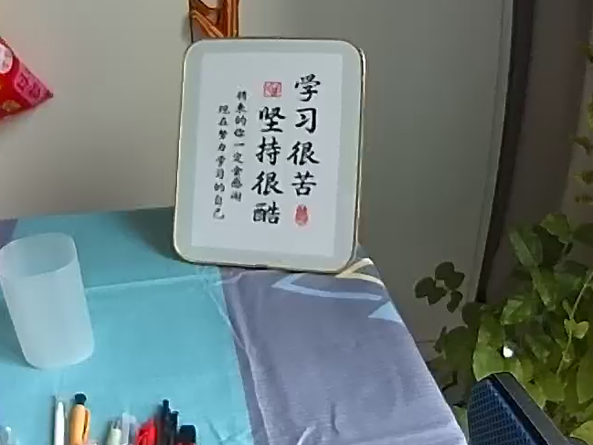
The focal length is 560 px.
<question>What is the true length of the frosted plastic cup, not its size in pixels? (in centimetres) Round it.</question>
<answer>12 centimeters</answer>
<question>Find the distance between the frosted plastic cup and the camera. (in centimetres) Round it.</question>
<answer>44 centimeters</answer>
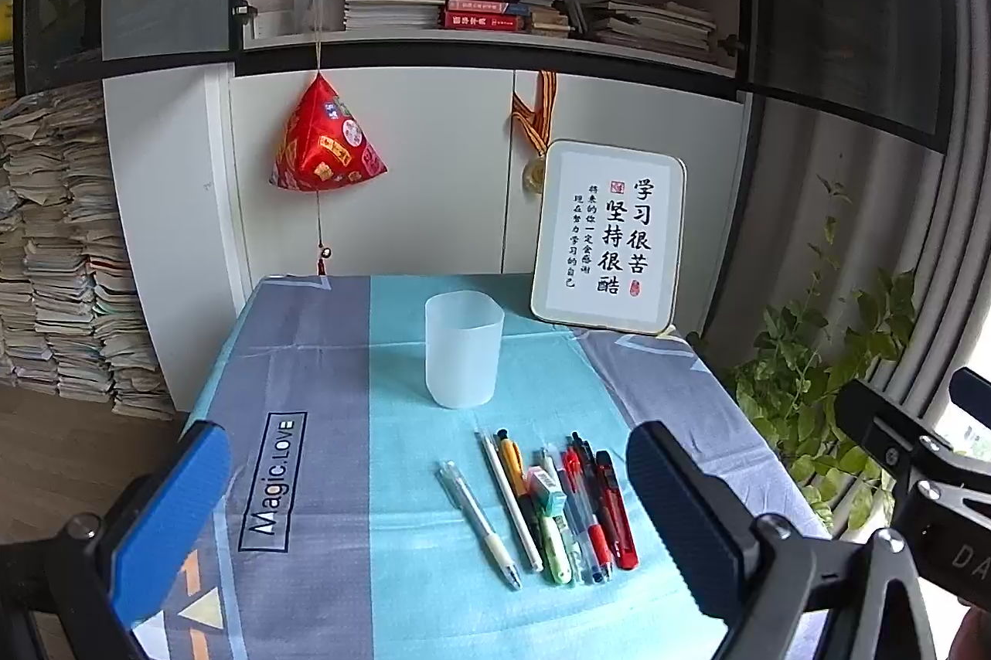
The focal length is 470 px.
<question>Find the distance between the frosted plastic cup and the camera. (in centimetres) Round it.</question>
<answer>43 centimeters</answer>
